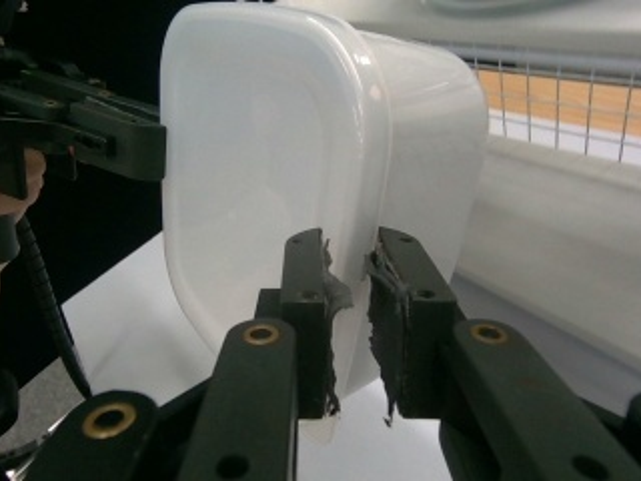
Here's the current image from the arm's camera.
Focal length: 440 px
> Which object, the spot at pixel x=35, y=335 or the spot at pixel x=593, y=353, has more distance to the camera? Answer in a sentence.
The spot at pixel x=35, y=335 is more distant.
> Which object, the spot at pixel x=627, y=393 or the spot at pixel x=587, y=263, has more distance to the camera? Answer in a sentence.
The spot at pixel x=587, y=263 is more distant.
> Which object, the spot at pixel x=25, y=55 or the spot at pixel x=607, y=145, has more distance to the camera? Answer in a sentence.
The spot at pixel x=607, y=145 is more distant.
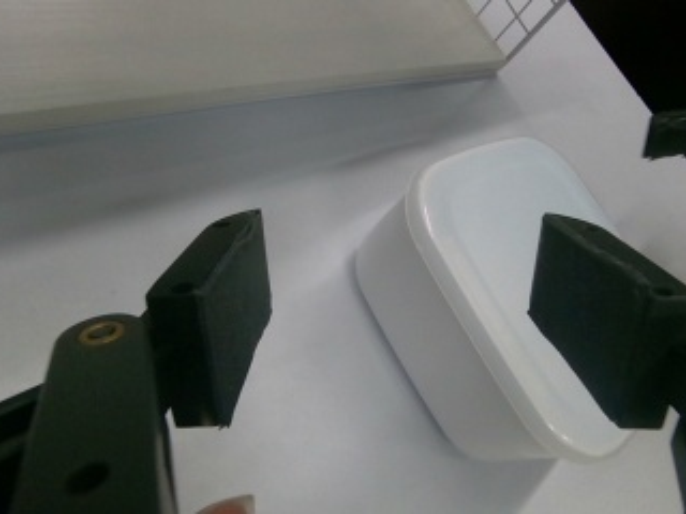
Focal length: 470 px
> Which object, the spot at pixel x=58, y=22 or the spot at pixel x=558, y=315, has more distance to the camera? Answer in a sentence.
The spot at pixel x=58, y=22 is more distant.
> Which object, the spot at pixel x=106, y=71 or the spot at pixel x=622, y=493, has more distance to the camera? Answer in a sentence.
The spot at pixel x=622, y=493 is more distant.
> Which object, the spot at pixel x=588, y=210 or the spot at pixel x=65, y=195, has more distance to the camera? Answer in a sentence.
The spot at pixel x=588, y=210 is more distant.
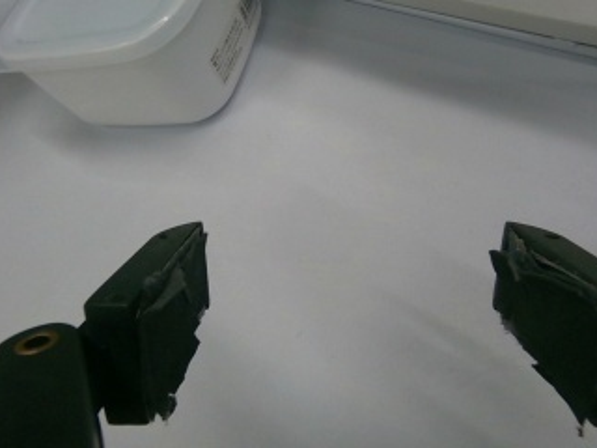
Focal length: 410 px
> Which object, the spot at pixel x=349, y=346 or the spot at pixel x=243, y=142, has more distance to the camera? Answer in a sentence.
The spot at pixel x=243, y=142 is more distant.
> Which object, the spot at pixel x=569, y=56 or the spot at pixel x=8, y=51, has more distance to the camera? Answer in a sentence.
The spot at pixel x=8, y=51 is more distant.
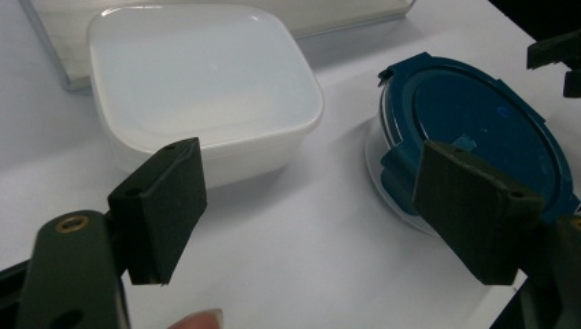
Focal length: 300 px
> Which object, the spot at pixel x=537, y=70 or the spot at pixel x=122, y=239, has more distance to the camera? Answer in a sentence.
The spot at pixel x=537, y=70 is more distant.
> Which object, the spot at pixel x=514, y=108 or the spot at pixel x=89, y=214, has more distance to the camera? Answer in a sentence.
The spot at pixel x=514, y=108 is more distant.
